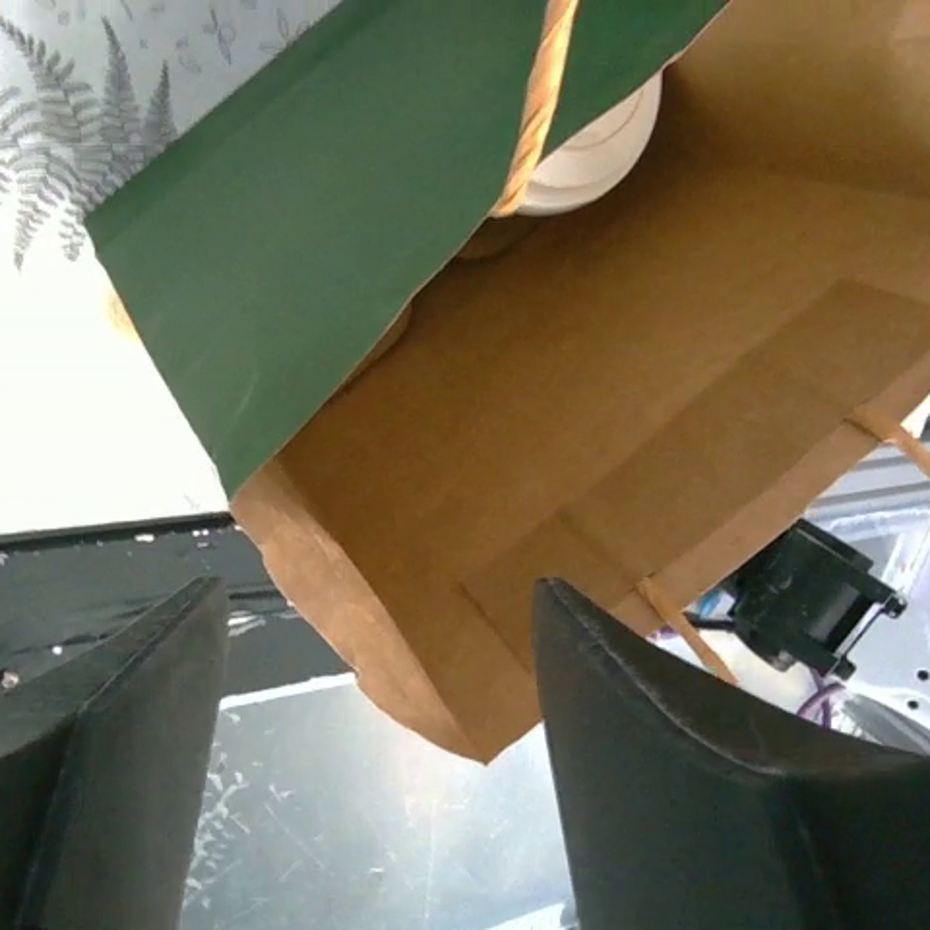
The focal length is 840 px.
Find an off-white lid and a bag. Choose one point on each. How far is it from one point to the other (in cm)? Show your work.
Off-white lid: at (588, 165), depth ≈ 29.5 cm
Bag: at (593, 431), depth ≈ 26.3 cm
Offset across the image ≈ 9.6 cm
Depth offset = 29.5 − 26.3 = 3.2 cm
Straight-line distance = √(offset across the image² + depth offset²) = √(9.6² + 3.2²) = 10.1 cm
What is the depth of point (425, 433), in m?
0.30
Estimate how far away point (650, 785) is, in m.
0.08
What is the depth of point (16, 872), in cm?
6.3
